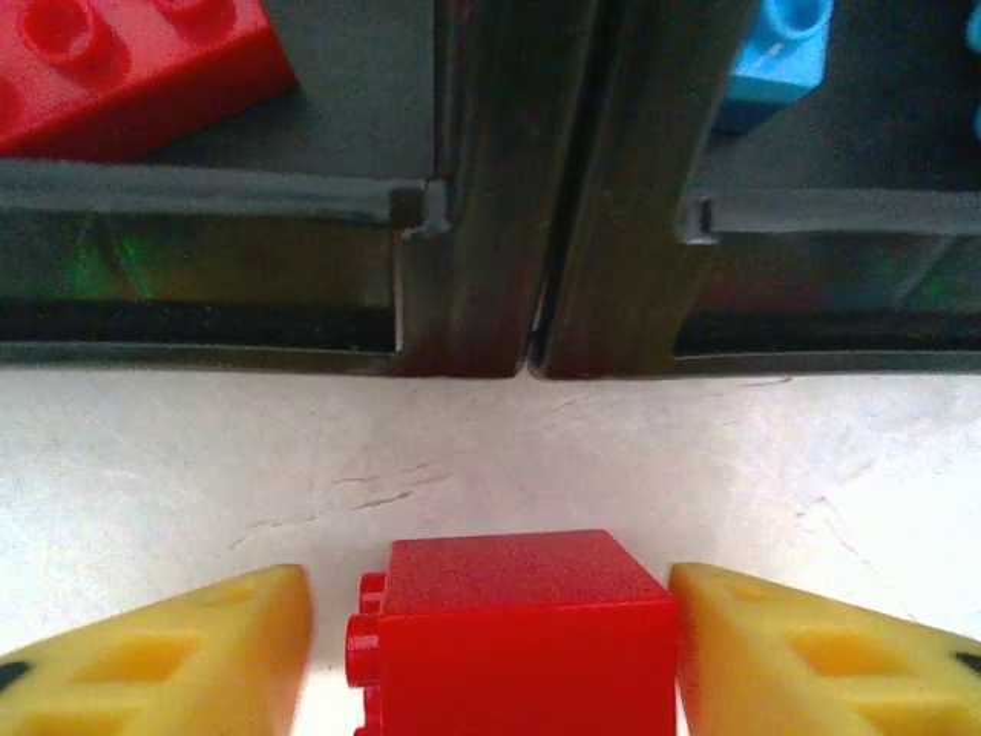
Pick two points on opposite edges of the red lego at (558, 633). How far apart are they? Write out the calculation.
Physical span ≈ 4.3 cm
Opposite edges: (348, 633), (678, 633)
Apparent span = 678 - 348 = 330 px
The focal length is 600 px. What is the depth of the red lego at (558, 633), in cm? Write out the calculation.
Depth = focal length · physical span / apparent span = 600 · 4.3 / 330 = 7.8 cm
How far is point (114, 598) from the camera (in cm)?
10.1
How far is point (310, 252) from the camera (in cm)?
6.1
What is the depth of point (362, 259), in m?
0.06
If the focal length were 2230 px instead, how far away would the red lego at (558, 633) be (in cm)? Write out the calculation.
Depth = focal length · physical span / apparent span = 2230 · 4.3 / 330 = 29.1 cm
